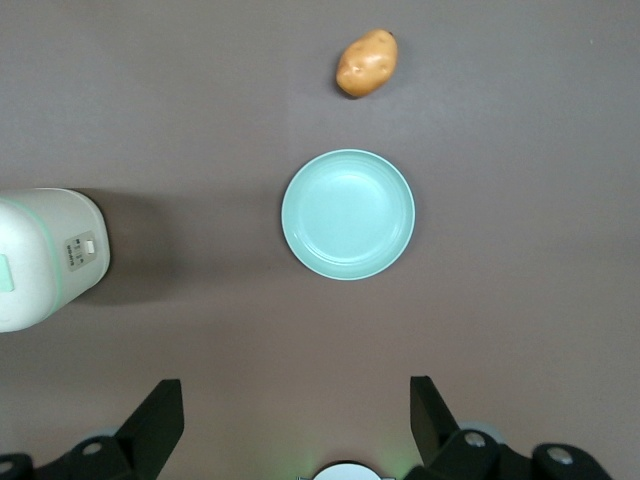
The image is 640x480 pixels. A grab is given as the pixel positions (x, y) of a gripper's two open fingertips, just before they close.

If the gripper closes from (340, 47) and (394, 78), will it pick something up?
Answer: Yes

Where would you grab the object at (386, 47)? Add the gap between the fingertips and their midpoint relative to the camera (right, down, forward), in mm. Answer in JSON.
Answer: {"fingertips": [[349, 37], [384, 93]], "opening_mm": 89, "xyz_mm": [59, -242, 530]}

